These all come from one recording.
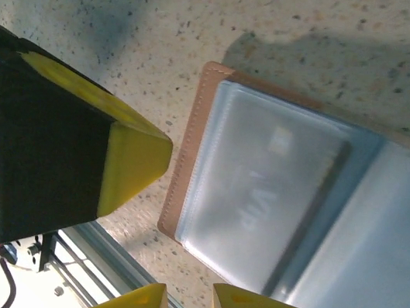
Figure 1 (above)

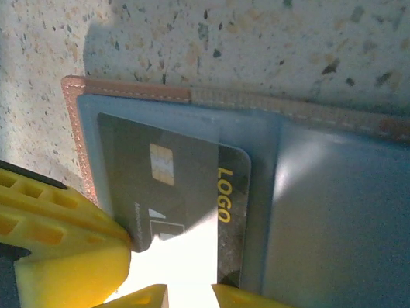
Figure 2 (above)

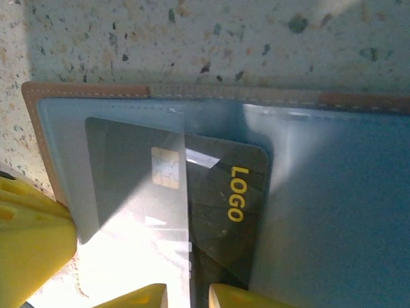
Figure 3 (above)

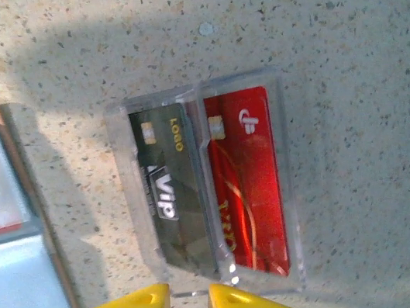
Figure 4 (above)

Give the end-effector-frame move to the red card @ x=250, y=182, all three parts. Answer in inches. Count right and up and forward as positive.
(1.1, 0.5, 2.3)
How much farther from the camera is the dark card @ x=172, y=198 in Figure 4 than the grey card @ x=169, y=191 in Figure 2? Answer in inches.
2.7
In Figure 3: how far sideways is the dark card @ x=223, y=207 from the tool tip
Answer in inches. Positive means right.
0.4
